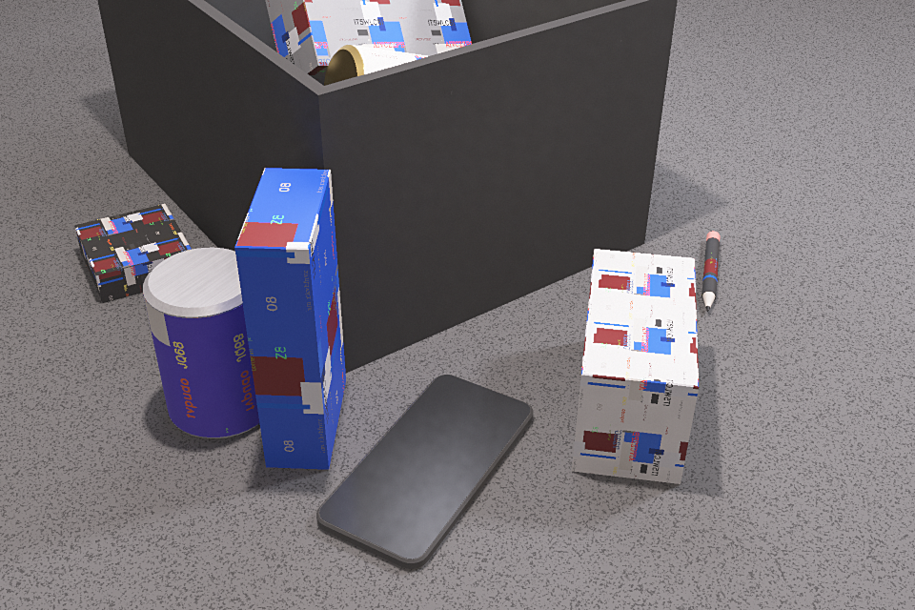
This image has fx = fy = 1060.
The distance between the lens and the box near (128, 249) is 845 mm.
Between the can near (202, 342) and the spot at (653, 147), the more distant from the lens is the spot at (653, 147).
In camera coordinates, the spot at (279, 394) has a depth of 652 mm.
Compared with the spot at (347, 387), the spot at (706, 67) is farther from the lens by 440 mm.
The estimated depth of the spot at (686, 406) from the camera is 643 mm.
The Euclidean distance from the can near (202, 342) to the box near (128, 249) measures 224 mm.
